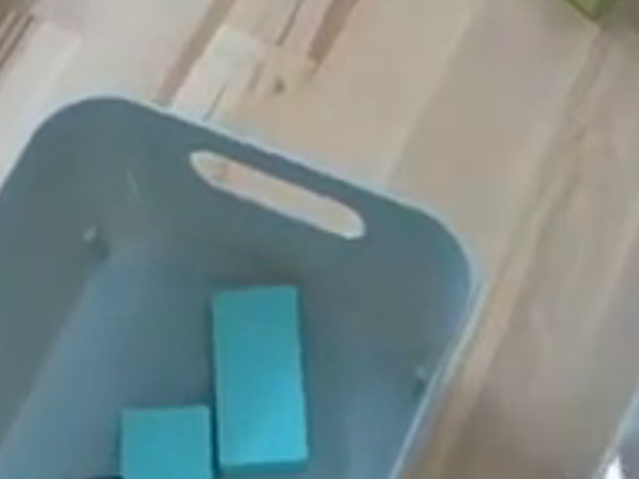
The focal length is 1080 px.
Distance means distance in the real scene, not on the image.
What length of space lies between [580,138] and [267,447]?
169 millimetres

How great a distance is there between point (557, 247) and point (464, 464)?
8.8 cm

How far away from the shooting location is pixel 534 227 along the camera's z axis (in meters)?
0.396

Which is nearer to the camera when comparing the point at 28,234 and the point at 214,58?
the point at 28,234

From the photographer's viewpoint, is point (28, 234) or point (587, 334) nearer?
point (28, 234)

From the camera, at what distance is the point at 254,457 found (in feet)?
1.125

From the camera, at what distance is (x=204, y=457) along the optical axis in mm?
342

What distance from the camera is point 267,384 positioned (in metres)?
0.353

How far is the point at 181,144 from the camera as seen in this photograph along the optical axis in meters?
0.332

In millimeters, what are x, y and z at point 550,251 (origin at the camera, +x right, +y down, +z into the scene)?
(83, 5, 392)

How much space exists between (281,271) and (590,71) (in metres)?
0.148

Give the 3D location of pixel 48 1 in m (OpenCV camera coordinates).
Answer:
(-0.108, -0.094, 0.439)

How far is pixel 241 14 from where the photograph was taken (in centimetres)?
43.6

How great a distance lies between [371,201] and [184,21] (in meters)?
0.158

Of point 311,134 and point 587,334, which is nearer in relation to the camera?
point 587,334

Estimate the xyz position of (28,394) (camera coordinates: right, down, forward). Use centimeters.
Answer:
(-10.0, 5.3, 36.5)

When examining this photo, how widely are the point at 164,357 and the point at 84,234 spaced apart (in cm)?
5.0

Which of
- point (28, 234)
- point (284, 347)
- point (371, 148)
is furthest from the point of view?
point (371, 148)

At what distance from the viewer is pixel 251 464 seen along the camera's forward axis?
13.56 inches

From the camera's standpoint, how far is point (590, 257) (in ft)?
1.283

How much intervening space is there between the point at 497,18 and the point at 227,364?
18.0 centimetres

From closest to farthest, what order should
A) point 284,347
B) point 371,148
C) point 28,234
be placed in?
point 28,234 < point 284,347 < point 371,148

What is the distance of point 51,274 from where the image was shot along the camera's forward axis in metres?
0.358
